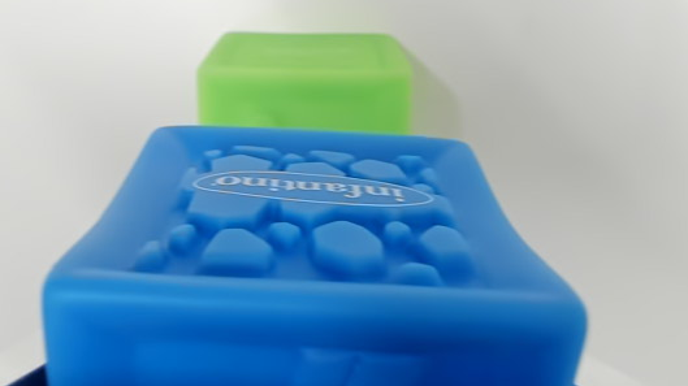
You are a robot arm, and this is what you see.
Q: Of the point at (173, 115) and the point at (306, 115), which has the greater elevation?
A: point at (306, 115)
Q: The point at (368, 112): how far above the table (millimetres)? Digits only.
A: 49
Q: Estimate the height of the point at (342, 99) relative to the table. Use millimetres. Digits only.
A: 50
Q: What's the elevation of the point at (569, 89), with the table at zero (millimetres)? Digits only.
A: 0
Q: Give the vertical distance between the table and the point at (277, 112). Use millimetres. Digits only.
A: 50
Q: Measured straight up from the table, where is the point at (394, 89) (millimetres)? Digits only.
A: 49
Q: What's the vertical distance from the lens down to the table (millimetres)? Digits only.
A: 208
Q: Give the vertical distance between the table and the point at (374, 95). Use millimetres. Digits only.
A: 49
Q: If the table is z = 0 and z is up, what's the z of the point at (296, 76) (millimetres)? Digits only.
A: 50
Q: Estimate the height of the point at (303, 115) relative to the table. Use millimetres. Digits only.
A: 50
